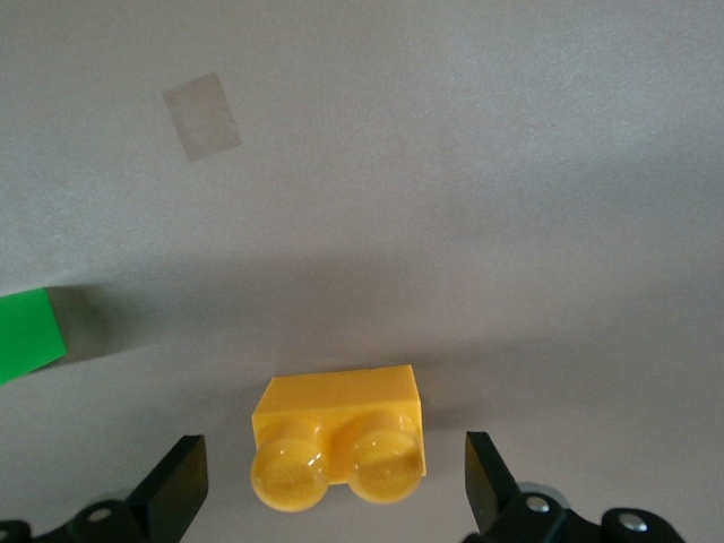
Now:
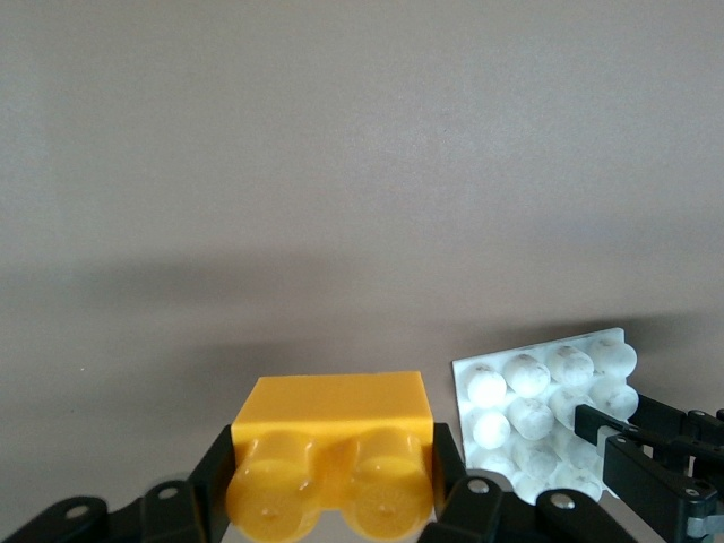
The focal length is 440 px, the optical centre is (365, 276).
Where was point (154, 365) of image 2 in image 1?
[581, 465]
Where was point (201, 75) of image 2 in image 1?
[657, 34]
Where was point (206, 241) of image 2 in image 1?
[658, 280]
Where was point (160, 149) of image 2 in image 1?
[594, 157]
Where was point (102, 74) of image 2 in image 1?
[515, 59]
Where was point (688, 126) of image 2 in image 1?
out of view
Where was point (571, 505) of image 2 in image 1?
on the gripper
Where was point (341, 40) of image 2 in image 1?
out of view
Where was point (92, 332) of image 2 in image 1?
[498, 429]
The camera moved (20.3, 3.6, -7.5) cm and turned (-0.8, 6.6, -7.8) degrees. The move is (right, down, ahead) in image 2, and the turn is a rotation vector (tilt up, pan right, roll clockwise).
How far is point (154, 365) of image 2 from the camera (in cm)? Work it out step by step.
Same point in image 1: (581, 465)
Lens distortion: small
With the camera's turn undone = (581, 465) rotated by (0.8, -6.6, 7.8) degrees = (495, 472)
Shift in x = 495 - 154 = 341 px
Pixels from centre = 495 - 365 = 130 px
Depth = (focal length * move right - pixels from centre * move ahead) / shift = (440 * 20.3 - 130 * (-7.5)) / 341 = (8932 - (-975)) / 341 = 9907 / 341 = 29.1 cm
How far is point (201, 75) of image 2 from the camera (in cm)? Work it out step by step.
Same point in image 1: (657, 34)
Lens distortion: small
With the camera's turn undone = (657, 34) rotated by (0.8, -6.6, 7.8) degrees = (618, 79)
Shift in x = 618 - 201 = 417 px
Pixels from centre = 618 - 365 = 253 px
Depth = (focal length * move right - pixels from centre * move ahead) / shift = (440 * 20.3 - 253 * (-7.5)) / 417 = (8932 - (-1897.5)) / 417 = 10829.5 / 417 = 26.0 cm
